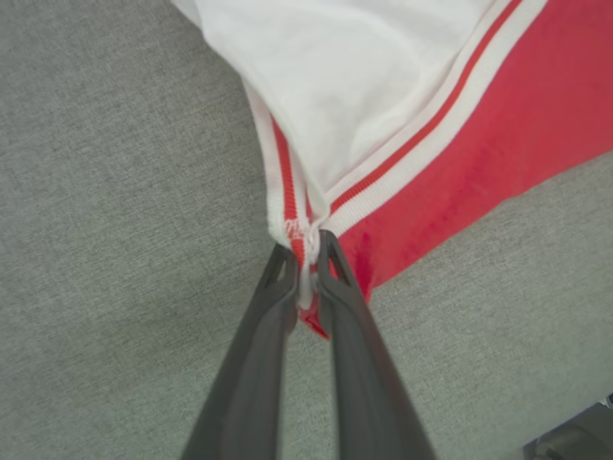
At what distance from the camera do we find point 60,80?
10.9 cm

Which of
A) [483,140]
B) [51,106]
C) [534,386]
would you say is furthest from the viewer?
[534,386]

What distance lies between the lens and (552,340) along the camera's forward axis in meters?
0.152

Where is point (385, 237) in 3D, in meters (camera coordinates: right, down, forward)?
(0.033, 0.003, 0.131)

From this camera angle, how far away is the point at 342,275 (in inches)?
3.56

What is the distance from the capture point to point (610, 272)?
0.150 m

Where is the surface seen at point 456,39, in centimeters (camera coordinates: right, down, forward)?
(6.1, -7.7, 12.4)

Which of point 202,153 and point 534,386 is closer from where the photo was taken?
point 202,153

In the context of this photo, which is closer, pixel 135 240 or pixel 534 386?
pixel 135 240

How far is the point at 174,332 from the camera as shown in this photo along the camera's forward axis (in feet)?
0.414

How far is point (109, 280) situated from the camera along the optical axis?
0.120 m

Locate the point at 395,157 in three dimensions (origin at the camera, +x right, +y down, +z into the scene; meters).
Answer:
(0.036, -0.029, 0.126)

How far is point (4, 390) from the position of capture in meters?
0.122

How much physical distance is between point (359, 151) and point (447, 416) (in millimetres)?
132

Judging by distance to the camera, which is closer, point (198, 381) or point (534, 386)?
point (198, 381)

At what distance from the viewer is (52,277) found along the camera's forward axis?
0.118 m

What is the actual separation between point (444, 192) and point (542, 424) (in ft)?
0.464

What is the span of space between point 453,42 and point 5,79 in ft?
0.574

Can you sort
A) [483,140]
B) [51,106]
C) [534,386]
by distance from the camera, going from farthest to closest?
[534,386]
[483,140]
[51,106]

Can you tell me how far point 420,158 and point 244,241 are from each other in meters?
0.078

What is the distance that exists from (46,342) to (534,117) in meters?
0.225

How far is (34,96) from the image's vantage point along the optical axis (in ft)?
0.356

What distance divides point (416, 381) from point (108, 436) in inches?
5.42
